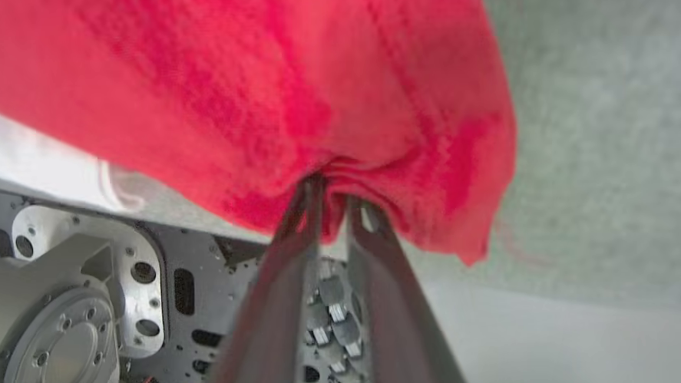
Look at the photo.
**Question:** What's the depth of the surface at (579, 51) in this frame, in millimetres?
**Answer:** Approx. 76 millimetres

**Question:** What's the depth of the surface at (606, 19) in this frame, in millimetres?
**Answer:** Approx. 71 millimetres

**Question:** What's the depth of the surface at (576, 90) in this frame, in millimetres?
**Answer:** Approx. 81 millimetres

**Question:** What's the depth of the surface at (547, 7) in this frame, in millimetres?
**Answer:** Approx. 71 millimetres

